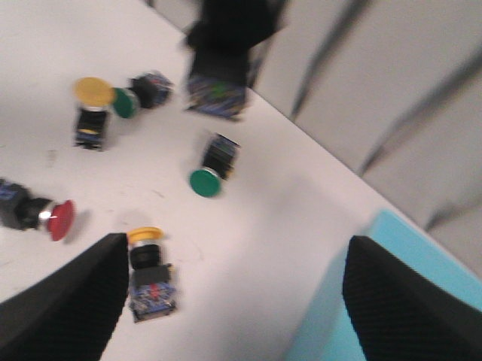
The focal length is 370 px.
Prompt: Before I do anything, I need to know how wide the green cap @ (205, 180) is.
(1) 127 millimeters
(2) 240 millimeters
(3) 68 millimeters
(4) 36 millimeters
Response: 4

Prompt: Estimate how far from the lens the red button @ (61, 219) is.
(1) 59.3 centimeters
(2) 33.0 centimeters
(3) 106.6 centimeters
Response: 2

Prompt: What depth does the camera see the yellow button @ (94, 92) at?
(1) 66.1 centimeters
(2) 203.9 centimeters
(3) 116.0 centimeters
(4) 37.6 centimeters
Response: 4

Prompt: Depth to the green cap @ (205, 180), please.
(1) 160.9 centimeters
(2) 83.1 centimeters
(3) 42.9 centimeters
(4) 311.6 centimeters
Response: 3

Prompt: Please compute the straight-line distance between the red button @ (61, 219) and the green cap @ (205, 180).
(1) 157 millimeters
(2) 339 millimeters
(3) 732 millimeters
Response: 1

